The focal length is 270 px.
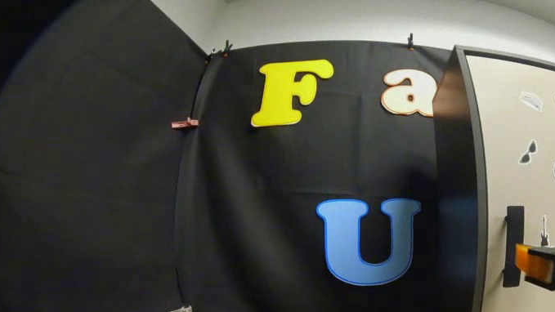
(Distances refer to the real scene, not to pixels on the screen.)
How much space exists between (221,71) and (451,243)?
1.032 metres

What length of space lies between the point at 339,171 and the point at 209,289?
617mm

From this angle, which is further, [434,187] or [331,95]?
[331,95]

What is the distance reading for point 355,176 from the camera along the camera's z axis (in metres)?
0.800

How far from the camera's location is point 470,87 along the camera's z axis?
36.6 centimetres

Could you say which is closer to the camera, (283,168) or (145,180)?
(145,180)

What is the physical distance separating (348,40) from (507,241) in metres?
0.997

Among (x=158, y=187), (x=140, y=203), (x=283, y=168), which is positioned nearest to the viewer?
(x=140, y=203)

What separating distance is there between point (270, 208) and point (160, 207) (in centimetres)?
35.7

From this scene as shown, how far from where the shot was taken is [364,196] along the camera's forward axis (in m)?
0.775

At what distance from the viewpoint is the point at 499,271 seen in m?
0.251

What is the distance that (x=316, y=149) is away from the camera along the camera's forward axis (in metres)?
0.850

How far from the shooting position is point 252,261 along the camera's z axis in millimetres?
761

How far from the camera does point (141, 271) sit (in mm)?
600

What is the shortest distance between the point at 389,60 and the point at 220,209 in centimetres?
86.5

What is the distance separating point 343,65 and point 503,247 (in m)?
0.869

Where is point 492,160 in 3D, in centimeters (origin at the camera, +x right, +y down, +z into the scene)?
(33.2, -1.2, 31.3)

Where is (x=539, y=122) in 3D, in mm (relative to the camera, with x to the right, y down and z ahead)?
(434, -106, 284)

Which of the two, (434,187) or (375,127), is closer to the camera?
(434,187)

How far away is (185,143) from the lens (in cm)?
88.7

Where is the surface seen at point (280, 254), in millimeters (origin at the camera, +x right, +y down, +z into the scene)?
(-1, 343, 765)

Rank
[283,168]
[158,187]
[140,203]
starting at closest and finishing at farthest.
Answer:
1. [140,203]
2. [158,187]
3. [283,168]

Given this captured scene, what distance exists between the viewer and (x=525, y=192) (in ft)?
0.883
